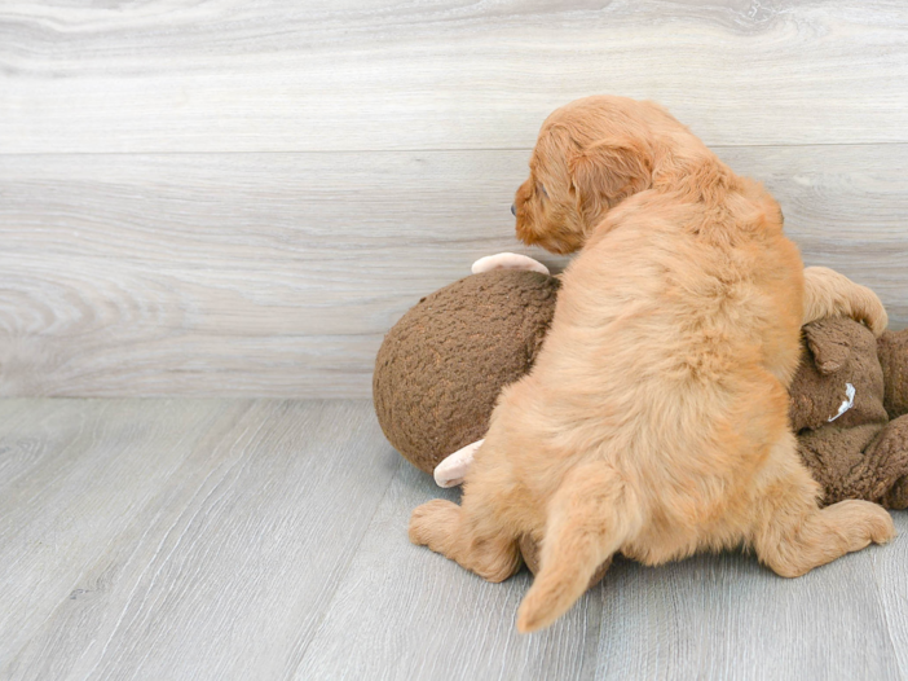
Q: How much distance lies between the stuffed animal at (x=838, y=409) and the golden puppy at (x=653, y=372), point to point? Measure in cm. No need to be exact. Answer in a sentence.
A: The stuffed animal at (x=838, y=409) and the golden puppy at (x=653, y=372) are 17 centimetres apart.
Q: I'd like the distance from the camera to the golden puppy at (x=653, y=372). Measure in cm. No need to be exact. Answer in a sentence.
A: By my estimate, the golden puppy at (x=653, y=372) is 66 centimetres from the camera.
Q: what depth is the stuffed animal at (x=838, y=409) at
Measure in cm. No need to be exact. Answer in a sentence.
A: By my estimate, the stuffed animal at (x=838, y=409) is 77 centimetres from the camera.
